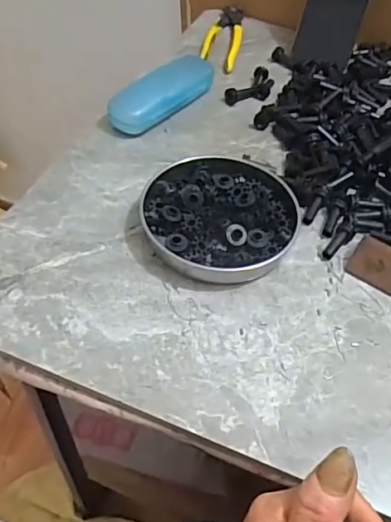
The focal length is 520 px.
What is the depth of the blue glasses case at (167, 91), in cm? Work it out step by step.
Opposite edges: (110, 125), (210, 62)
Actual size across the view ≈ 13.2 cm
Size in the image = sqrt((210 - 110)^2 + (125 - 62)^2) = 118 px
Depth = focal length * actual size / size in the image = 520 * 13.2 / 118 = 58.2 cm
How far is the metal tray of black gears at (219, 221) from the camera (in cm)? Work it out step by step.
Opposite edges: (139, 218), (300, 218)
Actual size across the view ≈ 14.6 cm
Size in the image = 300 - 139 = 161 px
Depth = focal length * actual size / size in the image = 520 * 14.6 / 161 = 47.2 cm
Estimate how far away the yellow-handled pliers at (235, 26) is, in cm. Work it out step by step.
Opposite edges: (242, 11), (223, 70)
Actual size across the view ≈ 8.4 cm
Size in the image = sqrt((242 - 223)^2 + (70 - 11)^2) = 62 px
Depth = focal length * actual size / size in the image = 520 * 8.4 / 62 = 70.5 cm
